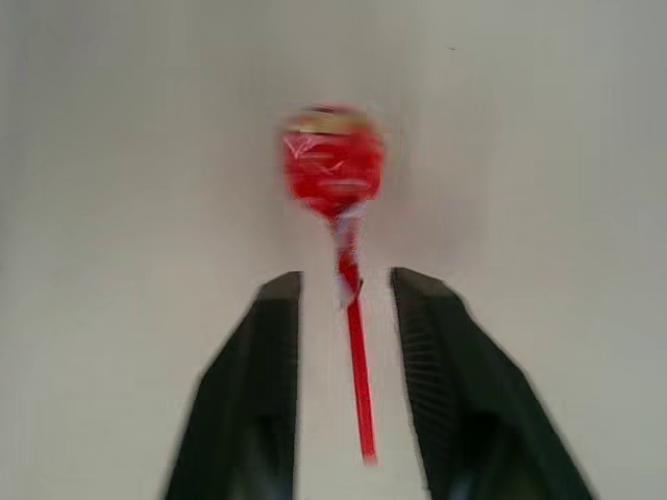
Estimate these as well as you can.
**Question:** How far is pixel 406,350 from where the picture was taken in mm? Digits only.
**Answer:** 86

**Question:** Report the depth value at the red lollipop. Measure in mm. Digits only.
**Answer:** 101

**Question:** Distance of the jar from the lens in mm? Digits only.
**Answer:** no jar in view

